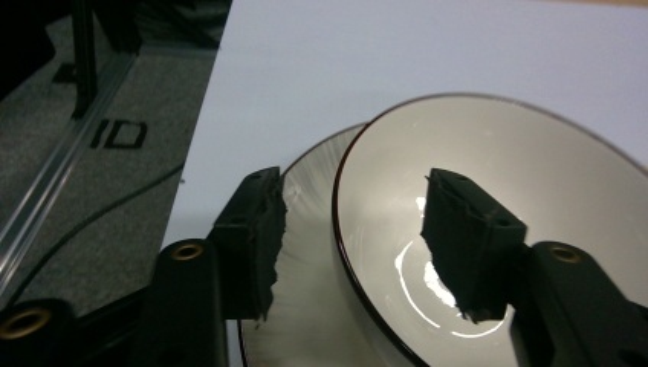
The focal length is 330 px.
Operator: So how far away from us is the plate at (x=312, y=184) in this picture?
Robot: I'd estimate 6.4 inches.
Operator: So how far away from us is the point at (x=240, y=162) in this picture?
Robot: I'd estimate 7.6 inches.
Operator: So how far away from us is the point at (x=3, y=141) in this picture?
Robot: I'd estimate 36.9 inches.
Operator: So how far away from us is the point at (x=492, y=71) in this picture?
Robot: I'd estimate 10.4 inches.
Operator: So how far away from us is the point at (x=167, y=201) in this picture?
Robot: I'd estimate 34.5 inches.
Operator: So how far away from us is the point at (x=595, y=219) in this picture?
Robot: I'd estimate 6.1 inches.
